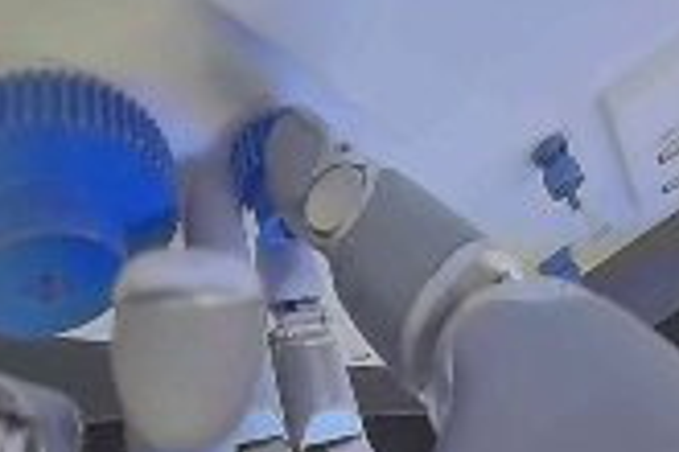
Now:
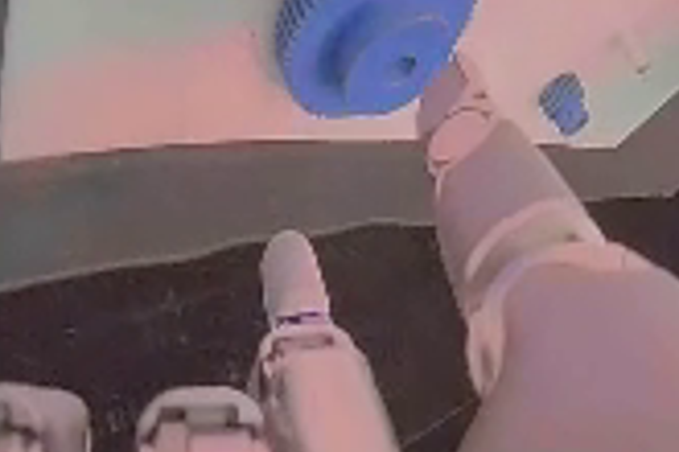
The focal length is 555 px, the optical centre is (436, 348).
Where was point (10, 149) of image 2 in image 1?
out of view
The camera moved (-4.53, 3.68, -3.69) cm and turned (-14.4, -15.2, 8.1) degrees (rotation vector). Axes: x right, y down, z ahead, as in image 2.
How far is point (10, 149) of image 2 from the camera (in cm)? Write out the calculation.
Match in image 1: out of view, so can't triangulate
Depth ≈ 11.5 cm
